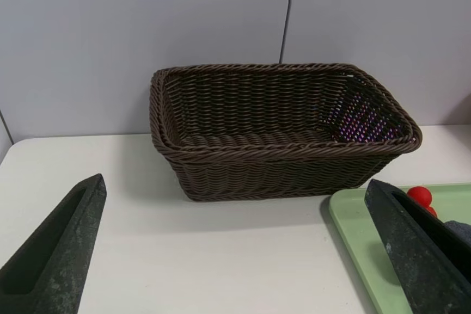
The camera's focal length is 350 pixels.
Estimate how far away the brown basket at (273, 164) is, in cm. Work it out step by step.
Actual size ≈ 29.3 cm
Edge pixels: (151, 135), (417, 125)
Size in pixels = √((417 − 151)² + (135 − 125)²) = 266 px
Depth = focal length × actual size ÷ size in pixels = 350 × 29.3 ÷ 266 = 38.6 cm
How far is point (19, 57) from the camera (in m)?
0.45
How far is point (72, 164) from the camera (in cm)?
49.2
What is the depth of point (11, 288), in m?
0.07
